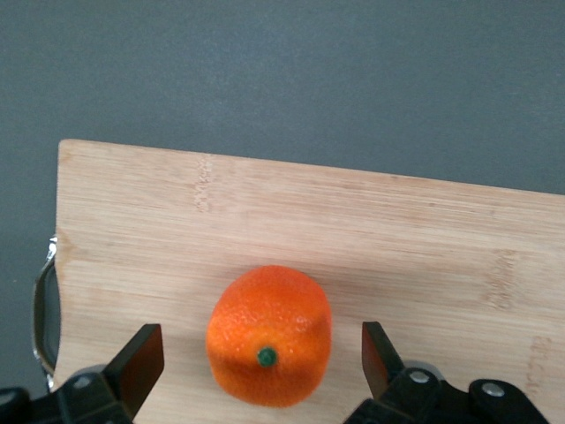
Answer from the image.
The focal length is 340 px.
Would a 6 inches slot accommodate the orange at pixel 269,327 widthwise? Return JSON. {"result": true}
